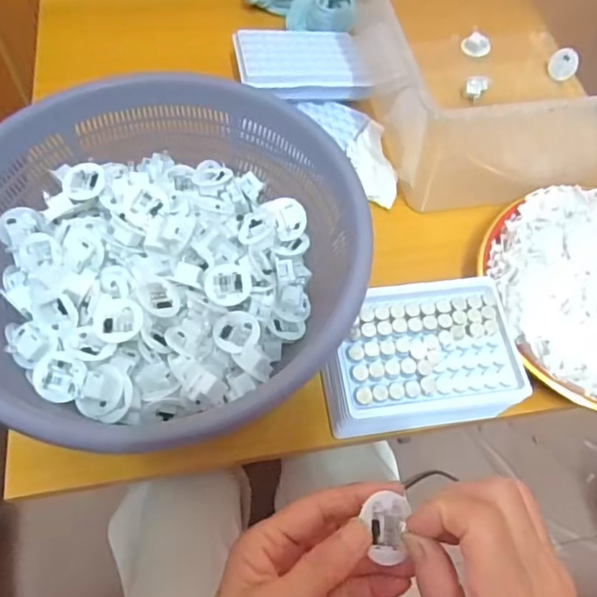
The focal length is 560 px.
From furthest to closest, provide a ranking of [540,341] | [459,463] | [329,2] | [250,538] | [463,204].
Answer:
[459,463]
[329,2]
[463,204]
[540,341]
[250,538]

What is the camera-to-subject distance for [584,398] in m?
0.425

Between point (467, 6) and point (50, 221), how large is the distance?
590 millimetres

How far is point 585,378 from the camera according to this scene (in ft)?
1.411

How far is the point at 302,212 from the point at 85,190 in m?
0.165

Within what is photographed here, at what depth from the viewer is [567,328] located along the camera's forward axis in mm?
436

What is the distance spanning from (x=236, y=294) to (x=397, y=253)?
0.184 metres

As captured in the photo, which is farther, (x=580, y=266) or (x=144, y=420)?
(x=580, y=266)

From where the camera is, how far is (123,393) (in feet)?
1.182

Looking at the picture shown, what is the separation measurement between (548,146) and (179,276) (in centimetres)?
35.9

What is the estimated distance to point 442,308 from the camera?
415mm

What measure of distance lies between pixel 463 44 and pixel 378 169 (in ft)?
0.774

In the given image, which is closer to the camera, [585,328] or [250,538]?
[250,538]

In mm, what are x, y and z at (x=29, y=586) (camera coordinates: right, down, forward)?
(-379, 406, 789)

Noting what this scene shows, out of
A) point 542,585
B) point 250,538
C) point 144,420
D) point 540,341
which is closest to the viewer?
point 542,585

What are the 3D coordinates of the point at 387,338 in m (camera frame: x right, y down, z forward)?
(0.064, 0.029, 0.403)

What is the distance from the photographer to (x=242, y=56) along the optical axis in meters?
0.559

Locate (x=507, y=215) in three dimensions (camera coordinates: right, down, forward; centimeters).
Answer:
(18.9, -7.5, 50.5)

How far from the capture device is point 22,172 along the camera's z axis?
43.1 centimetres

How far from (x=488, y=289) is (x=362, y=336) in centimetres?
10.8

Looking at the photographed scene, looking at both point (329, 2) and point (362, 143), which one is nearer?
point (362, 143)

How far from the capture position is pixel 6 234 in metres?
0.421

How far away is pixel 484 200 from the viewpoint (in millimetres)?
527
